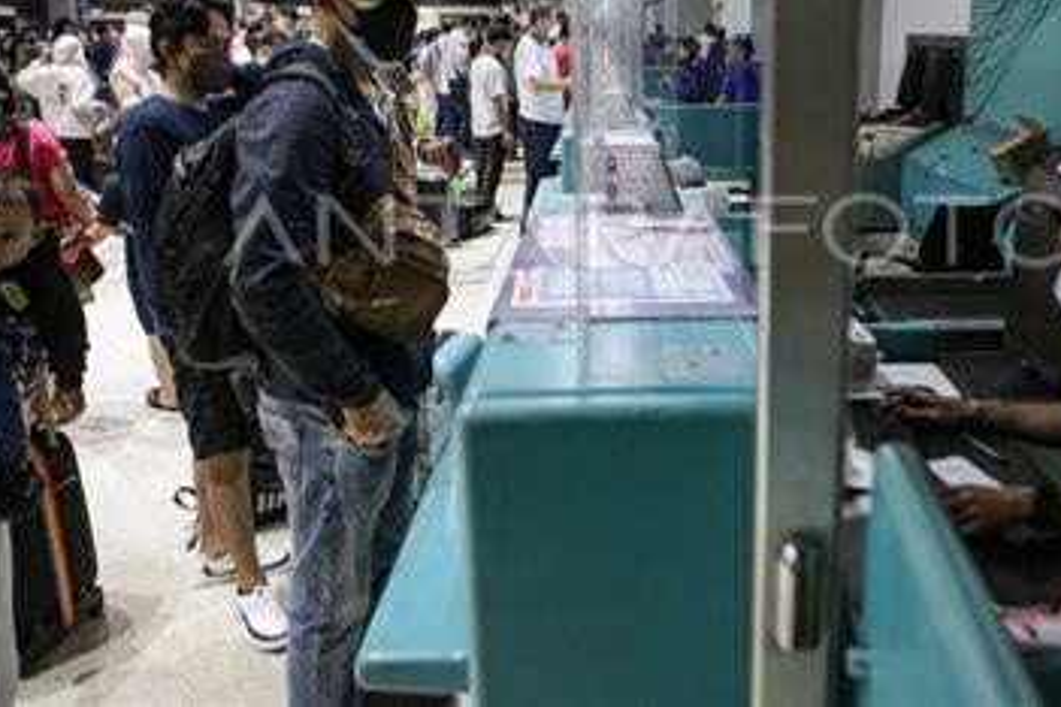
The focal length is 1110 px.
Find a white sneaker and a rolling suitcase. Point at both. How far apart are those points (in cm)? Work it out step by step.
White sneaker: pixel (228, 566), depth ≈ 247.9 cm
Rolling suitcase: pixel (52, 557), depth ≈ 221.4 cm
Offset in the image plane ≈ 26.7 cm
Depth offset = 247.9 - 221.4 = 26.5 cm
Distance = sqrt(offset in the image plane^2 + depth offset^2) = sqrt(26.7^2 + 26.5^2) = 37.6 cm
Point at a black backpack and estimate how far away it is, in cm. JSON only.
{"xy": [207, 243], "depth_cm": 174.1}
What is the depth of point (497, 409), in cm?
112.2
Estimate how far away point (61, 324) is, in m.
1.992
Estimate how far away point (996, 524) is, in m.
1.244
